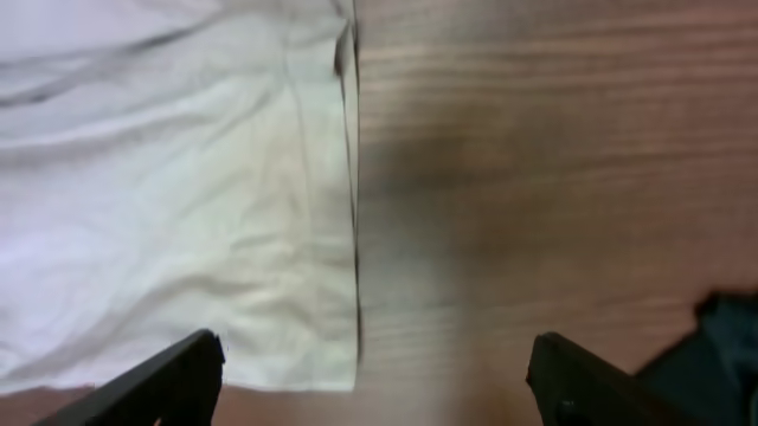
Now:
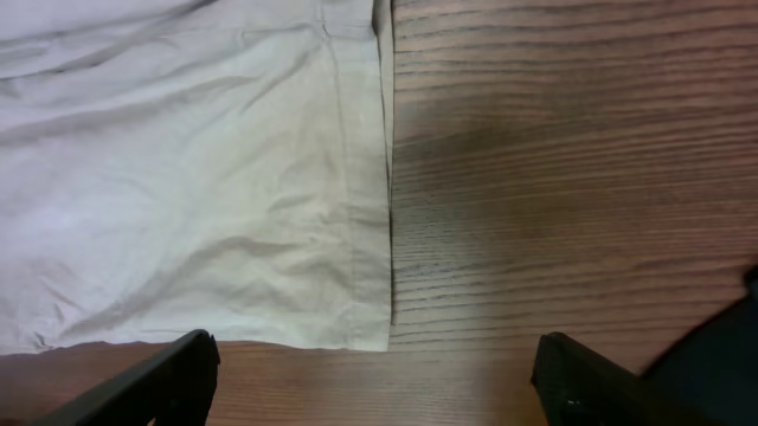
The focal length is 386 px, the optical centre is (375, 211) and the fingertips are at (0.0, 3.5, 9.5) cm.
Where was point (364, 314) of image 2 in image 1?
[330, 354]
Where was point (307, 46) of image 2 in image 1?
[269, 87]
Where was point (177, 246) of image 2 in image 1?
[132, 285]
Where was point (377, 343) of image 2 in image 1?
[343, 383]
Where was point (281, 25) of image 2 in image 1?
[241, 67]
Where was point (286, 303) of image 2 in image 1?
[247, 344]
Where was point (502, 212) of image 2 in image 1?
[468, 250]
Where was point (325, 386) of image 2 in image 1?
out of view
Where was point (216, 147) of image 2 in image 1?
[174, 184]
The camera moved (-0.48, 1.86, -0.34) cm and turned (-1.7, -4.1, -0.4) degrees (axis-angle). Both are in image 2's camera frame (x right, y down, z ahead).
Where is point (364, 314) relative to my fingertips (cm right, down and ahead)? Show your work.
In image 1: (330, 354)
Lens distortion: small
Corrected for the turn = (330, 354) rotated by (1.7, 4.1, 0.4) degrees = (357, 340)
Shift in y = 340 − 314 = 26 px
Pixels from centre = 340 − 211 = 129 px
Depth = (focal length × move down − pixels from centre × move ahead) / shift = (386 × 1.86 − 129 × (-0.34)) / 26 = (717.96 − (-43.86)) / 26 = 761.82 / 26 = 29.3 cm
Right of the camera = (x − centre x) × depth / focal length = (364 − 375) × 29.3 / 386 = -0.8 cm
Down from the camera = (y − centre y) × depth / focal length = (314 − 211) × 29.3 / 386 = 7.8 cm
From the fingertips = (right, down, depth) − fingertips = (-0.8, 7.8, 29.3) − (0.0, 3.5, 9.5) = (-0.8, 4.3, 19.8) cm
Between the fingers? no
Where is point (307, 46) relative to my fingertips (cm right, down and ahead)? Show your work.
In image 1: (269, 87)
Lens distortion: small
Corrected for the turn = (269, 87) rotated by (1.7, 4.1, 0.4) degrees = (298, 76)
Shift in y = 76 − 46 = 30 px
Pixels from centre = 76 − 211 = -135 px
Depth = (focal length × move down − pixels from centre × move ahead) / shift = (386 × 1.86 − (-135) × (-0.34)) / 30 = (717.96 − 45.9) / 30 = 672.06 / 30 = 22.4 cm
Right of the camera = (x − centre x) × depth / focal length = (307 − 375) × 22.4 / 386 = -3.9 cm
Down from the camera = (y − centre y) × depth / focal length = (46 − 211) × 22.4 / 386 = -9.6 cm
From the fingertips = (right, down, depth) − fingertips = (-3.9, -9.6, 22.4) − (0.0, 3.5, 9.5) = (-3.9, -13.1, 12.9) cm
Between the fingers? no
